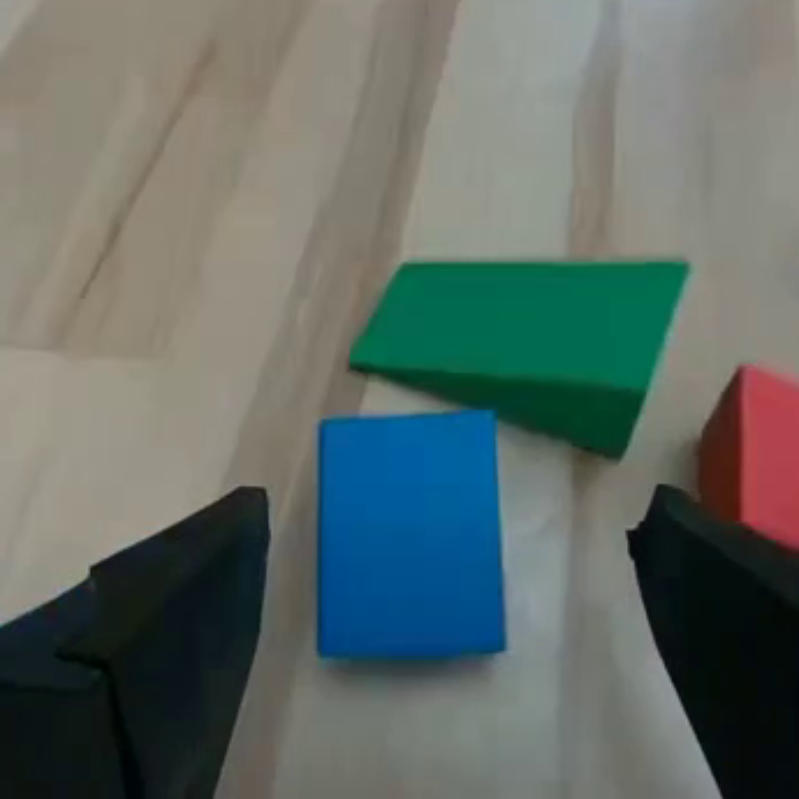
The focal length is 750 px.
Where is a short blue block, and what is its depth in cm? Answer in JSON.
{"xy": [411, 533], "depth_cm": 12.2}
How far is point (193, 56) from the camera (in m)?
0.225
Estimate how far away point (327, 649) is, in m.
0.118
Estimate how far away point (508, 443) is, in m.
0.149
